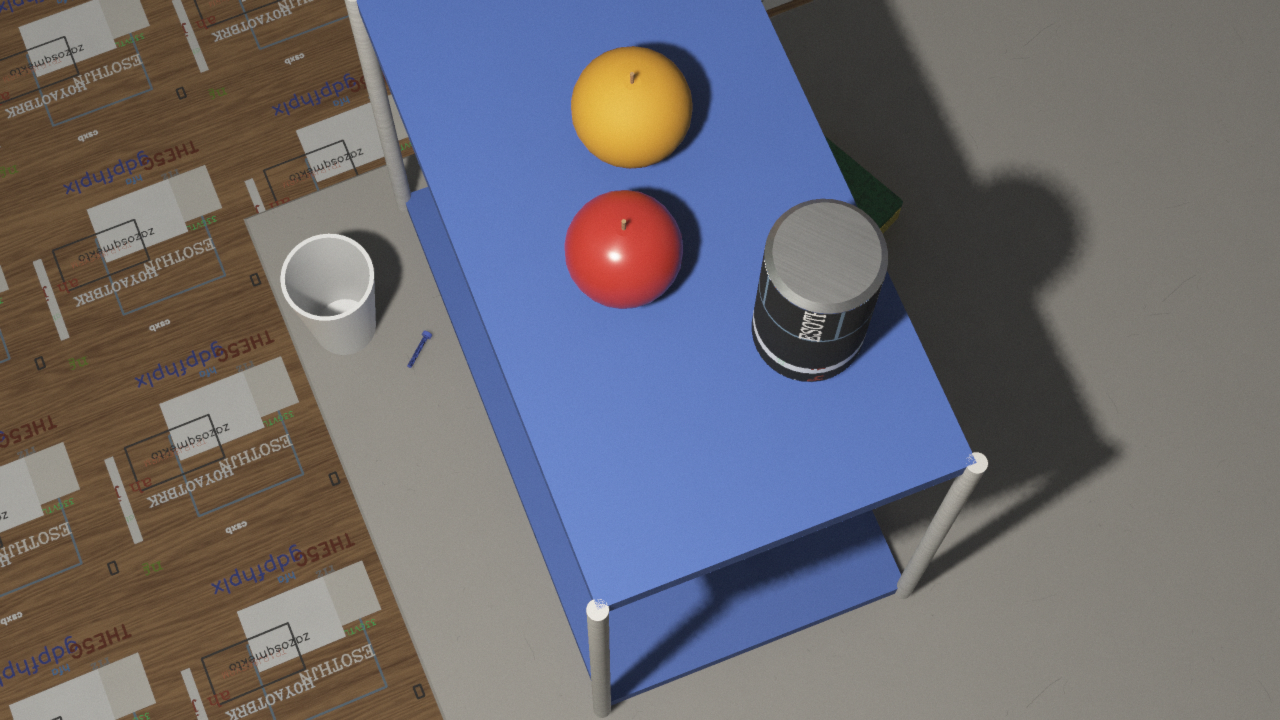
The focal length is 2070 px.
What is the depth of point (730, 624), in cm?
147.4
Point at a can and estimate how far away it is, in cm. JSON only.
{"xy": [818, 289], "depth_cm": 109.3}
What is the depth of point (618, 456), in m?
1.19
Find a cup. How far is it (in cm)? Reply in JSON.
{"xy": [332, 290], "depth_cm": 154.9}
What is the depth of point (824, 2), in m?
1.66
